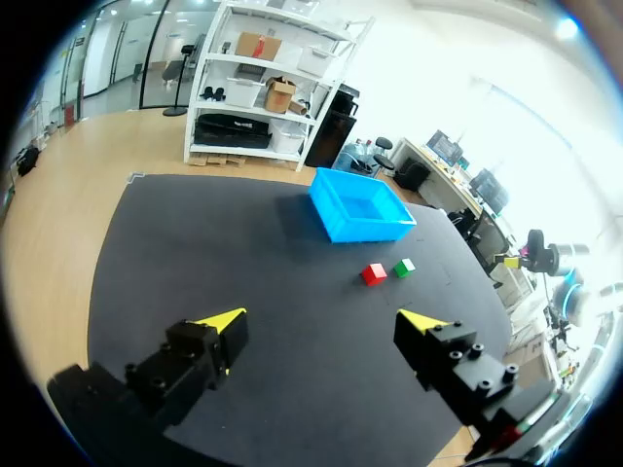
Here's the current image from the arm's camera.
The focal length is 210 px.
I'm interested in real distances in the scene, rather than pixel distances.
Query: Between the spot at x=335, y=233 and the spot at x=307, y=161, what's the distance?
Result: 187.8 centimetres
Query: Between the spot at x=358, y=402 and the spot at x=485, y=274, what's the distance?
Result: 81.7 centimetres
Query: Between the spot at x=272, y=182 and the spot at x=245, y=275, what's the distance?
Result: 25.8 centimetres
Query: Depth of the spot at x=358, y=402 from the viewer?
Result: 21.3 centimetres
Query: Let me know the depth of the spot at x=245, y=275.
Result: 28.4 centimetres
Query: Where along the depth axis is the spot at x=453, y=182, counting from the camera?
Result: 204.9 centimetres
